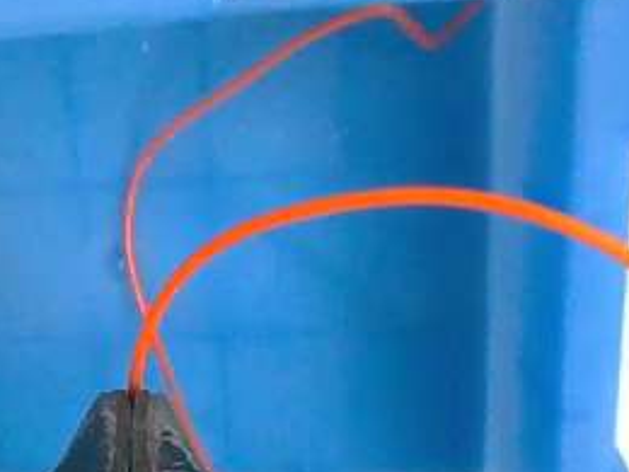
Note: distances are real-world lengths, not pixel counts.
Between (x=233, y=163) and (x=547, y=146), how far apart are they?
7.5cm

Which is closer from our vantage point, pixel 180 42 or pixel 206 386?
pixel 180 42

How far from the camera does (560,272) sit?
19.8cm

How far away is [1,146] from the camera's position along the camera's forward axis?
0.772 ft

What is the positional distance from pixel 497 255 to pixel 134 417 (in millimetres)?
132

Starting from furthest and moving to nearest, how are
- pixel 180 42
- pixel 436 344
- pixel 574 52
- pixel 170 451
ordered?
1. pixel 436 344
2. pixel 180 42
3. pixel 574 52
4. pixel 170 451

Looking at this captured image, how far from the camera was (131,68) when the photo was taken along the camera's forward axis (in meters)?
0.230

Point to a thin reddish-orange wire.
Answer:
(448, 199)

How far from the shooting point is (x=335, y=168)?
23.8 cm

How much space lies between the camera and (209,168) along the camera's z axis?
0.237 meters

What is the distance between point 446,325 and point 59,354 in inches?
4.04

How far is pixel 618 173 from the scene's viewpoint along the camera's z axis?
186mm

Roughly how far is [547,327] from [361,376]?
0.059m

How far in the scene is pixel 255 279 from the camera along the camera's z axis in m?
0.245

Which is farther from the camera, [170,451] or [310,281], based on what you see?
[310,281]

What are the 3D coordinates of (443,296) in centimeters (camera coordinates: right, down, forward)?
(3.2, 1.6, 24.6)

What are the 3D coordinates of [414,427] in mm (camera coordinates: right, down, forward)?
(26, 51, 255)

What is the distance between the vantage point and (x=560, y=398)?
201mm
